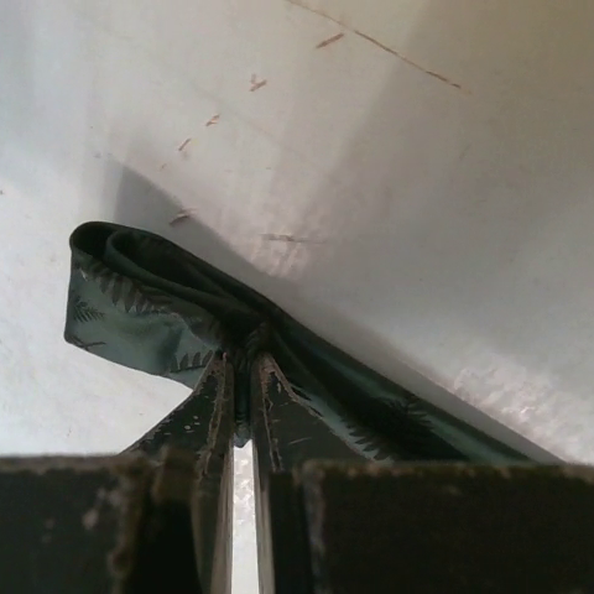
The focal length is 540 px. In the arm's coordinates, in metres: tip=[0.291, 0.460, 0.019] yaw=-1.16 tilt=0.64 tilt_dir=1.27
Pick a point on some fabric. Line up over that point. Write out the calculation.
Fabric: at (162, 314)
Spot straight below the gripper: (260, 344)
Gap right in the picture ≈ -0.018 m
Gap up in the picture ≈ 0.016 m
Picture right, in the arm's axes = (cos(yaw), sin(yaw)) = (cos(-1.16), sin(-1.16)) = (0.399, -0.917)
Picture up, in the arm's axes = (-sin(yaw), cos(yaw)) = (0.917, 0.399)
Move = gap right * picture right + gap up * picture up = -0.018 * (0.399, -0.917) + 0.016 * (0.917, 0.399) = (0.007, 0.023) m
Goal = tip + move = (0.291, 0.460) + (0.007, 0.023) = (0.298, 0.483) m
Length of the move = sqrt(0.007^2 + 0.023^2) = 0.024 m
Lined up to begin with (within 0.02 m)? 0.024 >= 0.02, so no
